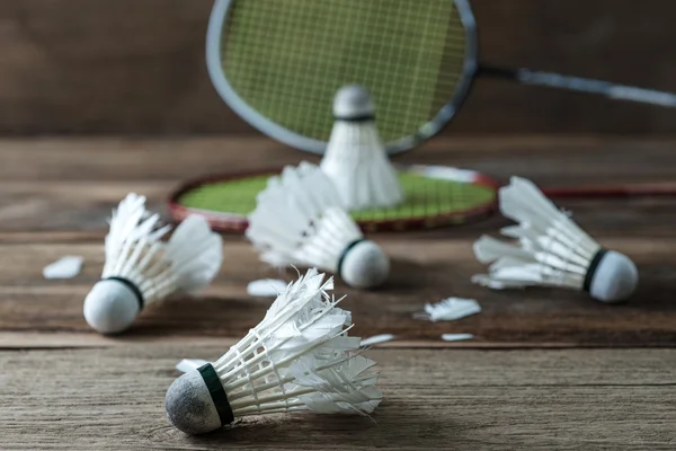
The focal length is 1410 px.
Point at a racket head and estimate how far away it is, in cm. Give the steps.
Position in the image: (414, 214)
Opposite edges: (168, 203), (495, 199)
Span in the image = sqrt((495 - 168)^2 + (203 - 199)^2) = 327 px
True span: about 21.7 cm
Distance = focal length * true span / span in the image = 1410 * 21.7 / 327 = 93.6 cm
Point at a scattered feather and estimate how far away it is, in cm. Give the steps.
Position in the image: (448, 309)
Opposite edges: (414, 315), (480, 306)
Span in the image = sqrt((480 - 414)^2 + (315 - 306)^2) = 67 px
True span: about 3.4 cm
Distance = focal length * true span / span in the image = 1410 * 3.4 / 67 = 71.6 cm
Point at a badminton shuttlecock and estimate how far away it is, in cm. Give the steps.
Position in the image: (281, 367)
Opposite edges: (168, 412), (357, 337)
Span in the image = sqrt((357 - 168)^2 + (412 - 337)^2) = 203 px
True span: about 8.4 cm
Distance = focal length * true span / span in the image = 1410 * 8.4 / 203 = 58.3 cm
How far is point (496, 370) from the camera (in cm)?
63.9
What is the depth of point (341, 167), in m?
0.900
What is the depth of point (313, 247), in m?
0.762
